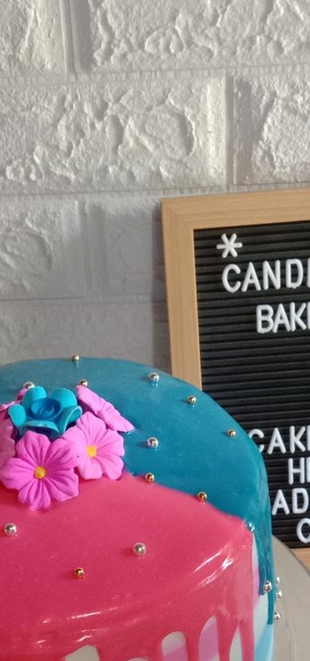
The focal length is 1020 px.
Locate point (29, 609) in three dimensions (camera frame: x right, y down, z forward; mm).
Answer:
(-82, 182, 653)

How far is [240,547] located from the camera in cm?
72

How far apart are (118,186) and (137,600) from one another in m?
0.51

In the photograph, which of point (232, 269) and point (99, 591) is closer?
point (99, 591)

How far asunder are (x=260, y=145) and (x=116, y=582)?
53 cm

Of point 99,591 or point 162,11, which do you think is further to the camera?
point 162,11

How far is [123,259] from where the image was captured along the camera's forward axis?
1080 millimetres

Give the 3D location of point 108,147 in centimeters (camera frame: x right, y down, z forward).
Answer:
(-5, -18, 104)

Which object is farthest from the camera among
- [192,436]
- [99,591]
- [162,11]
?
[162,11]

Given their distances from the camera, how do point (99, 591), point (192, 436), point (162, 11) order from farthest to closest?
point (162, 11)
point (192, 436)
point (99, 591)

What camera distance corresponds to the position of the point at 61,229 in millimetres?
1073

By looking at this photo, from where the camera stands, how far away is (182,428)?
2.64 feet

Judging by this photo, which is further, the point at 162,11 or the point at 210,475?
the point at 162,11

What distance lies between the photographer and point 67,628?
647 millimetres

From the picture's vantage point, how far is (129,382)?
87 cm

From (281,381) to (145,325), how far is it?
0.16m

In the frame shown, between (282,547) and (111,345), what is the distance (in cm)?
29

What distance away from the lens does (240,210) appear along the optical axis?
1016 millimetres

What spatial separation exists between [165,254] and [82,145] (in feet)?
0.45

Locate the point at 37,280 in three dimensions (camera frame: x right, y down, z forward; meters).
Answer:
(-0.13, -0.05, 1.10)

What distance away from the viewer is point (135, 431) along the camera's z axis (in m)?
0.79

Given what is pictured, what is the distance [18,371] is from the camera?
35.4 inches

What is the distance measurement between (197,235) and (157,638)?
1.53 ft
